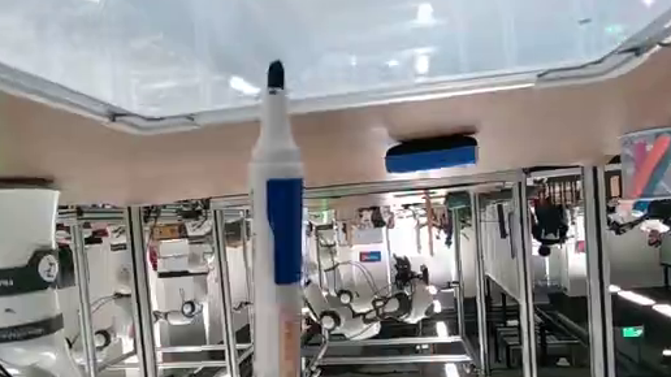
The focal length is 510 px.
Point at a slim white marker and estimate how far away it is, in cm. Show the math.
Position in the image: (278, 319)
Opposite edges: (254, 297), (301, 297)
Apparent size = 301 − 254 = 47 px
True size ≈ 1.2 cm
Distance from the camera = focal length × true size / apparent size = 510 × 1.2 / 47 = 13.0 cm
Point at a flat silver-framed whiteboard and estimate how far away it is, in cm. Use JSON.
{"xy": [319, 5], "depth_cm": 17.8}
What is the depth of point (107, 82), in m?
0.241
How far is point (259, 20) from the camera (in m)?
0.186
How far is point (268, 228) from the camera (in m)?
0.127
